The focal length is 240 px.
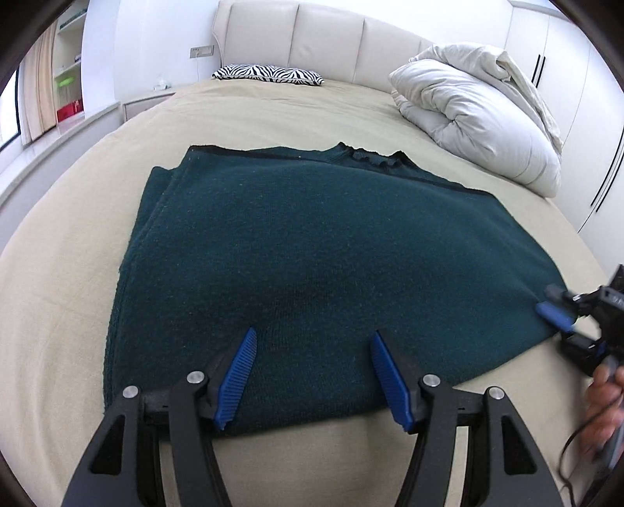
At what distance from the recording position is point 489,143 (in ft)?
1.354

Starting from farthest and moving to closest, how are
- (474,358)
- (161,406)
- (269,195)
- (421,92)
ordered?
(421,92) > (269,195) > (474,358) > (161,406)

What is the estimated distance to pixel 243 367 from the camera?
0.298 ft

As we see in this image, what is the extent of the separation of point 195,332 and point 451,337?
141mm

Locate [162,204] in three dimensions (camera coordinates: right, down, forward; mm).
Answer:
(-109, -48, 147)

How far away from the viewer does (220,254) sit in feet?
0.416

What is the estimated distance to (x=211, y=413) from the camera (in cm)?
6.1

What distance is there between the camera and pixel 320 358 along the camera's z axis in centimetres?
10.6

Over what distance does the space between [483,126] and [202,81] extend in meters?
1.247

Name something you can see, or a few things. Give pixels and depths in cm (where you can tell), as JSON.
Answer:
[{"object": "rolled duvet", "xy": [479, 112], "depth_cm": 38.5}, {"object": "dark green sweater", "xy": [323, 253], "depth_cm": 13.9}, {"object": "beige bed", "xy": [70, 249]}]

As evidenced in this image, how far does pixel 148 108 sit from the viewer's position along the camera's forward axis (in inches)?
41.29

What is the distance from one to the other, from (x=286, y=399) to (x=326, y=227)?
104 millimetres

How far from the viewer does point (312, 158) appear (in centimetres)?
25.3

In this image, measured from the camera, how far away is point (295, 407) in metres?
0.092

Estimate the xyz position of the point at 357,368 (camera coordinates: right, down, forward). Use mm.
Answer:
(21, 46, 106)

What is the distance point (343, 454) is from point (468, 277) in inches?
5.72

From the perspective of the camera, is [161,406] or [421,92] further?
[421,92]
